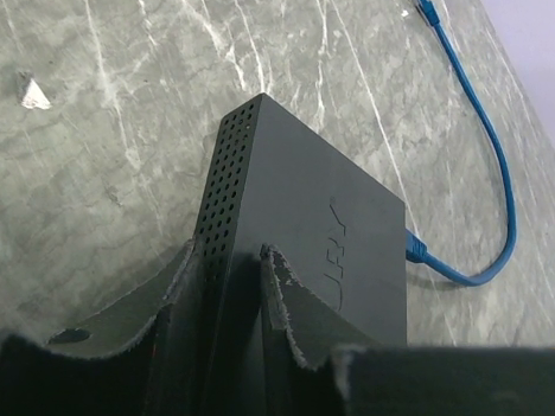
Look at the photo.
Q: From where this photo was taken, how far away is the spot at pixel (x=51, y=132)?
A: About 138 millimetres
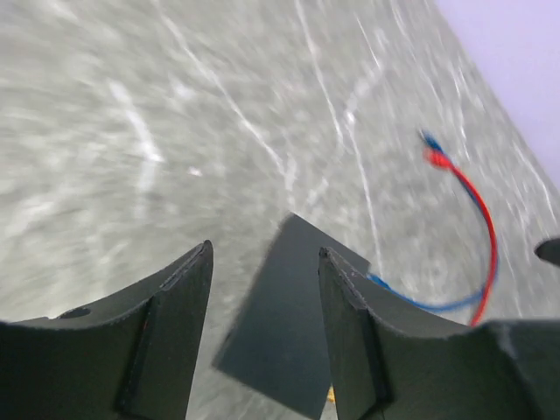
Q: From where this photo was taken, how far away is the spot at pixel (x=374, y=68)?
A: About 526 millimetres
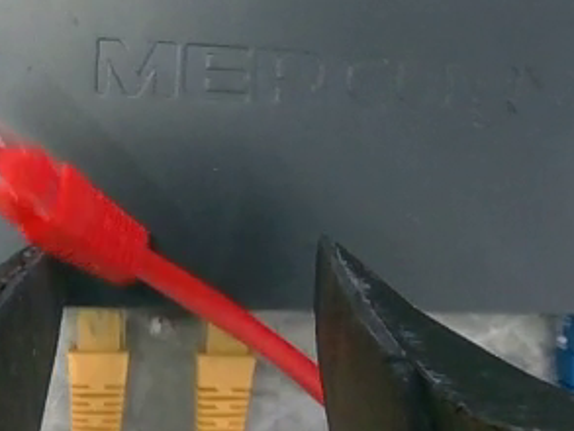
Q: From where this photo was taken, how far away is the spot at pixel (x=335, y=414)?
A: About 121 millimetres
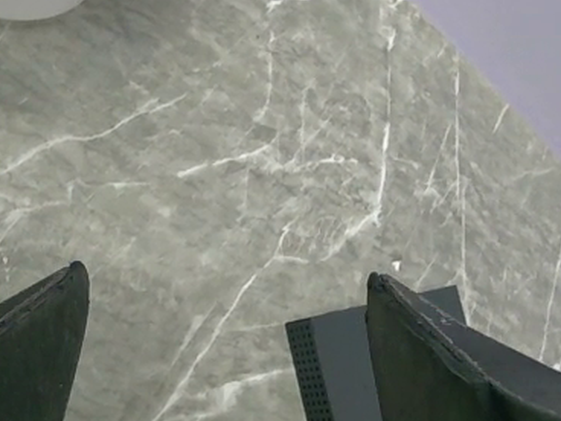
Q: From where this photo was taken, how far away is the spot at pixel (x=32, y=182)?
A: About 298 millimetres
